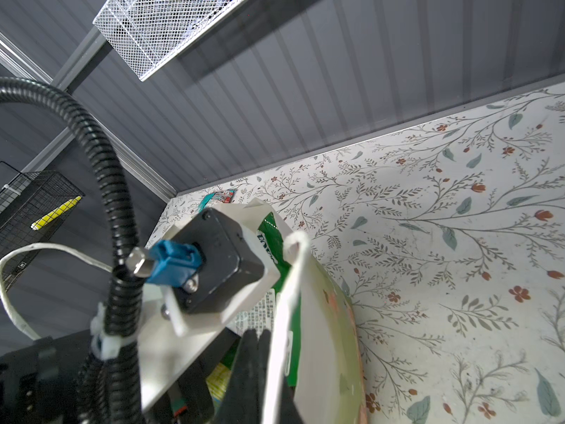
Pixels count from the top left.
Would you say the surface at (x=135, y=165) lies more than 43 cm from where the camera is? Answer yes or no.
Yes

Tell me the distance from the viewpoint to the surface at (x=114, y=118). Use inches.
It's roughly 27.2 in from the lens.

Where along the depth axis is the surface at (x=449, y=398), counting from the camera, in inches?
That's 11.1 in.

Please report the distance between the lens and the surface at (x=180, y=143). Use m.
That's 0.727 m.

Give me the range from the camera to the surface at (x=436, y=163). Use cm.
About 44.5 cm.

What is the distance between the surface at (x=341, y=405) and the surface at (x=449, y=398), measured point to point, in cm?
I'd say 15.0 cm.

